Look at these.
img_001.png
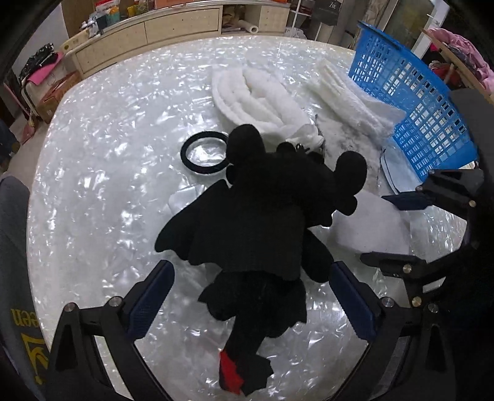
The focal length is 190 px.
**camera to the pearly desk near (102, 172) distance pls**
169 millimetres.

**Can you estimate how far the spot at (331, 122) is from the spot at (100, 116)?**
344 millimetres.

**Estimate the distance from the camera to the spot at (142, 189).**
169 millimetres.

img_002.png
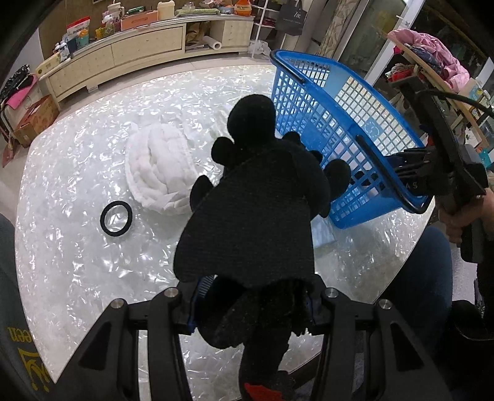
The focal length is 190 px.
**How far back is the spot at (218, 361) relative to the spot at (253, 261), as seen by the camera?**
83 millimetres.

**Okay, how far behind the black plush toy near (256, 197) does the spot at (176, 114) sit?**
213 millimetres.

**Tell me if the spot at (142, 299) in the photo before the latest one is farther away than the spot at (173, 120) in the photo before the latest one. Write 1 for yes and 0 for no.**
0

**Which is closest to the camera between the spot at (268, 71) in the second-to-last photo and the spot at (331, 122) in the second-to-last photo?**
The spot at (331, 122) in the second-to-last photo.

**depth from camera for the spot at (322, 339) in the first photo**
140 millimetres.

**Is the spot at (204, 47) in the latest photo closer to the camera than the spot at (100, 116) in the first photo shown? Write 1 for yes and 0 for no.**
0

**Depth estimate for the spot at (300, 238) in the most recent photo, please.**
78 millimetres.

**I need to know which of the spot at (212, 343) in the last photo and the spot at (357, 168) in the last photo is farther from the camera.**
The spot at (357, 168) in the last photo.

